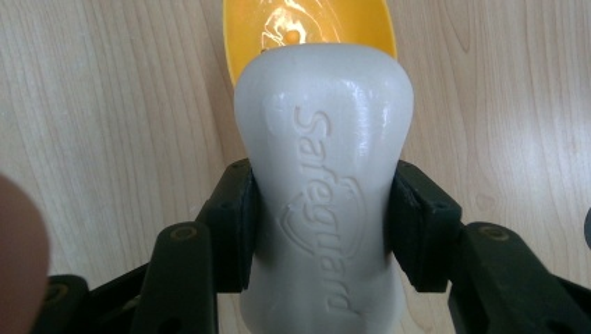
The z-distance from the camera to pixel <332, 98> is 67 millimetres.
Pixel <435, 117> appears at a camera distance of 204 millimetres.
Pixel <371, 117> has a depth from the camera of 69 millimetres.
Of pixel <377, 36> and pixel <510, 70>, the one with the larger depth is pixel <510, 70>.
The direct distance between pixel <112, 121> and pixel <332, 98> works out to 152 millimetres.
